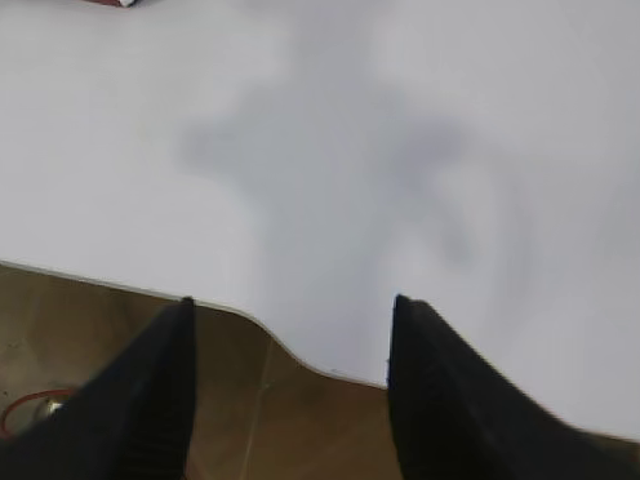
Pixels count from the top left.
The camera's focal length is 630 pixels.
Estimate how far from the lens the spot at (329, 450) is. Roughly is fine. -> 106 centimetres.
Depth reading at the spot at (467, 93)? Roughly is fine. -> 41 centimetres.
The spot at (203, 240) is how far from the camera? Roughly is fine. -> 37 centimetres.
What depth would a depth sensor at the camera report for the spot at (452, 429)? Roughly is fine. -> 9 centimetres.
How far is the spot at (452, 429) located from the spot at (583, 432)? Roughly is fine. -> 34 centimetres.
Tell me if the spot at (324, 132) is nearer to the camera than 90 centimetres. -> Yes.
